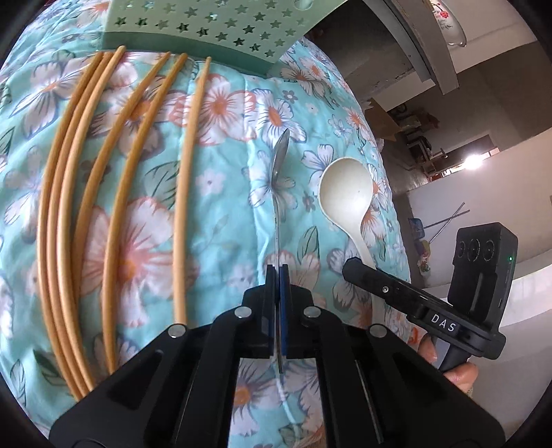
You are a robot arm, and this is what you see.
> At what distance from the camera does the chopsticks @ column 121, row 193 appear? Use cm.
roughly 8.6 centimeters
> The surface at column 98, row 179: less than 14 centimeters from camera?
yes
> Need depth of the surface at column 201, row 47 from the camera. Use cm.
roughly 13.3 centimeters
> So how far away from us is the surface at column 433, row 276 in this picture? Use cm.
roughly 178.2 centimeters
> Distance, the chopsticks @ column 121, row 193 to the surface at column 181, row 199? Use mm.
roughly 34 millimeters
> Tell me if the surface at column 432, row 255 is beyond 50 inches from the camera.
yes
